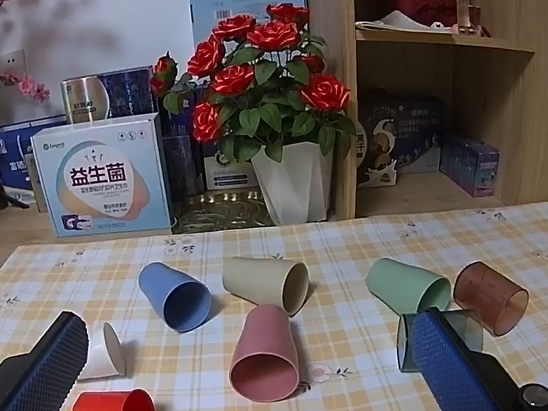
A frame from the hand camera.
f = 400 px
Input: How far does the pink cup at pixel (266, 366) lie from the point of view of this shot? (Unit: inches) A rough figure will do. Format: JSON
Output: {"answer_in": 16}
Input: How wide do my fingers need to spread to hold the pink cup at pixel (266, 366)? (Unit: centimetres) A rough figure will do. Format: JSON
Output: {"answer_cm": 6}
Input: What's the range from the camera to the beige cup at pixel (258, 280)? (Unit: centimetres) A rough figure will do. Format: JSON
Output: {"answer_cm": 52}
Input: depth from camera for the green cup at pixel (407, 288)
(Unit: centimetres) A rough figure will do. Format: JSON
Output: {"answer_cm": 46}
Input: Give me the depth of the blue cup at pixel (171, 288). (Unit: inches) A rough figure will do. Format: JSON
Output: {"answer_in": 19}
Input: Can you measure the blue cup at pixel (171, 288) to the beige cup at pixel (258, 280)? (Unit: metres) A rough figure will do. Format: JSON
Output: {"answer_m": 0.11}
